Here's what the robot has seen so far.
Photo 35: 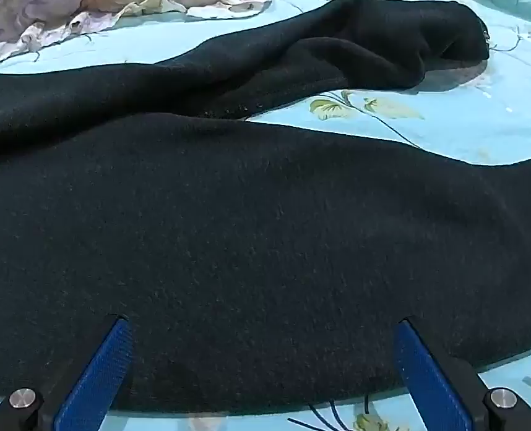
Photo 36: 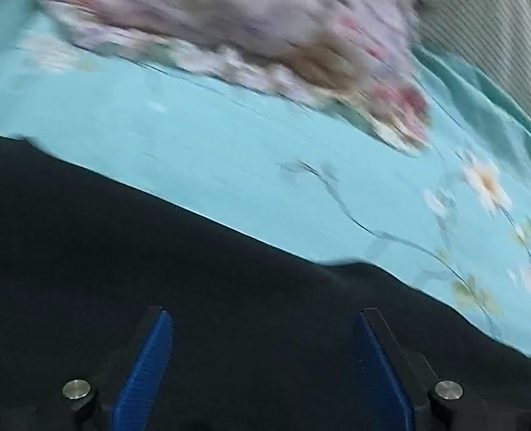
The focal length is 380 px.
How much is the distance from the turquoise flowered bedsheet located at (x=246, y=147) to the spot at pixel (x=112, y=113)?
11.7 centimeters
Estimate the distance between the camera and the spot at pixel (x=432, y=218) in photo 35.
18.4 centimeters
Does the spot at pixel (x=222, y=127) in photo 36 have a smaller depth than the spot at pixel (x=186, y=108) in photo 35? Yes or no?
no
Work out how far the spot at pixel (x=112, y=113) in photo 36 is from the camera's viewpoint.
27.8 centimeters
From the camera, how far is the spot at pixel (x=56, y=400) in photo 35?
6.8 centimeters
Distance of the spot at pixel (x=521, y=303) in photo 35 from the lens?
15.4 centimeters
